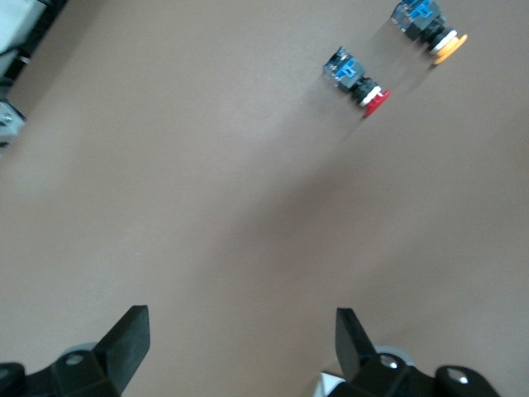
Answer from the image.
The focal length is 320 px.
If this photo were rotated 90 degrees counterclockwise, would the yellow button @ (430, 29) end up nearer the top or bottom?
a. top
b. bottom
a
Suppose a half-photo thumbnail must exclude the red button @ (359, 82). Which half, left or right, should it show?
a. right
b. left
b
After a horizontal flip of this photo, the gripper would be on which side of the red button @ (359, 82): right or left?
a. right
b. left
a
